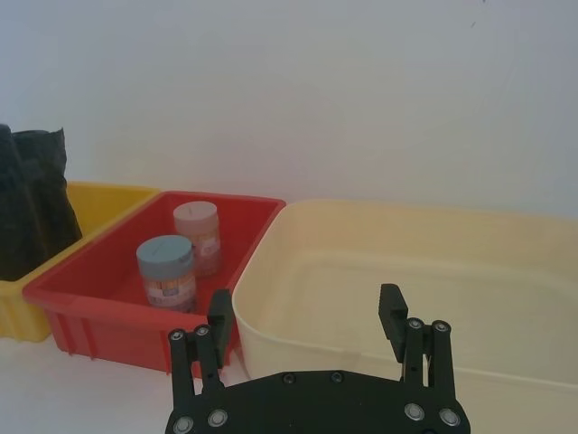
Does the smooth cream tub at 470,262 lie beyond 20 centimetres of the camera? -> yep
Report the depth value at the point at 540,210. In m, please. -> 0.451 metres
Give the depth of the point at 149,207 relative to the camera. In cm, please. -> 44.9 centimetres
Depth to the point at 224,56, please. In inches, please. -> 18.3 inches
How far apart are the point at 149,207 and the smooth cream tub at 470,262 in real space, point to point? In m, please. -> 0.406 metres
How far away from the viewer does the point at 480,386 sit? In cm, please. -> 19.8 centimetres
